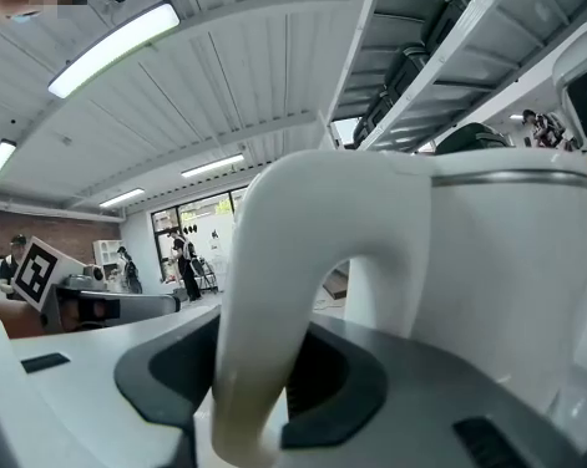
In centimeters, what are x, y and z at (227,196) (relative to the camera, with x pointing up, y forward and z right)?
(96.5, 450.6, -166.8)

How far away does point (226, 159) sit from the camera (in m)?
2.971

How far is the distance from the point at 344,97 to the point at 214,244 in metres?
4.278

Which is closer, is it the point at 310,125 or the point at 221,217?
the point at 310,125

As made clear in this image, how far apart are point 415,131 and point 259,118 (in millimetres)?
2436

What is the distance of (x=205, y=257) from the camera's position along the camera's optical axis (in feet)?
14.679

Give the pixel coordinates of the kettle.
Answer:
(494, 273)

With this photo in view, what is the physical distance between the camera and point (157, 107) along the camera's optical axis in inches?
63.95

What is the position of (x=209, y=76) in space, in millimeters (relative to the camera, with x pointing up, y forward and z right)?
(1756, 1531, -861)

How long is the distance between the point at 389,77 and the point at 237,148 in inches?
128.08

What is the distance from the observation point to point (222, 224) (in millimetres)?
4511

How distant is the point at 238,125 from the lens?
2.649 metres

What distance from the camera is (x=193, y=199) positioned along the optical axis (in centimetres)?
434.1

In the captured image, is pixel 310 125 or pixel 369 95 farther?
pixel 310 125

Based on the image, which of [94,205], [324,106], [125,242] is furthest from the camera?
[125,242]

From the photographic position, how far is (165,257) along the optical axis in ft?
13.801

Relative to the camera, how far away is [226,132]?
8.983 feet

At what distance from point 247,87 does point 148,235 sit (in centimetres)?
441.6
